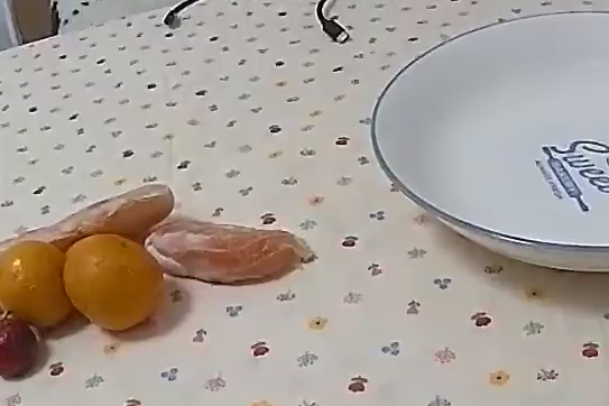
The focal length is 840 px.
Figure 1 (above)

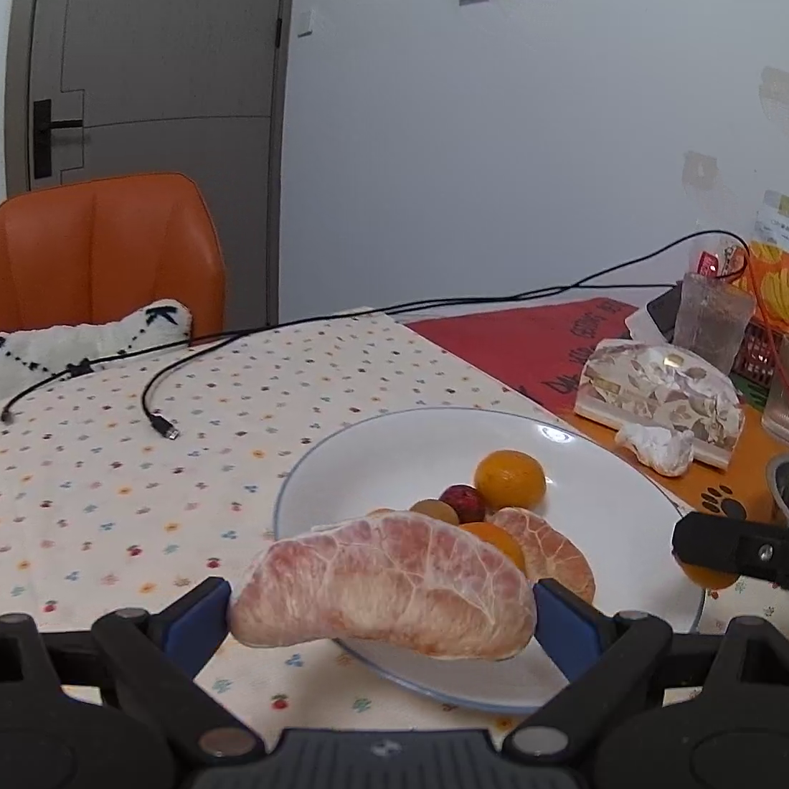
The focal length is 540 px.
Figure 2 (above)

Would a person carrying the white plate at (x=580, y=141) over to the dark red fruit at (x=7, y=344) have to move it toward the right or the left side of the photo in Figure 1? left
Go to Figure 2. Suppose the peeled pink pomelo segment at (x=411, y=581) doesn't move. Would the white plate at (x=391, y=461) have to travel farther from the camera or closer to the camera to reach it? closer
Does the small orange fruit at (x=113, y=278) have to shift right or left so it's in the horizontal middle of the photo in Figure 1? right
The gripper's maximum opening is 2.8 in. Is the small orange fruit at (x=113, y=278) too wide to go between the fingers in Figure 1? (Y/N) N.
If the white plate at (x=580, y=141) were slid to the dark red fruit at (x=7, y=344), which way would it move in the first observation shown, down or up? down
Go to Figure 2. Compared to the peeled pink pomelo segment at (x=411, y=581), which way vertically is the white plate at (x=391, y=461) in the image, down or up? up
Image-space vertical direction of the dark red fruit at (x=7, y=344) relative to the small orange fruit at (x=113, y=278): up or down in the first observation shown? down
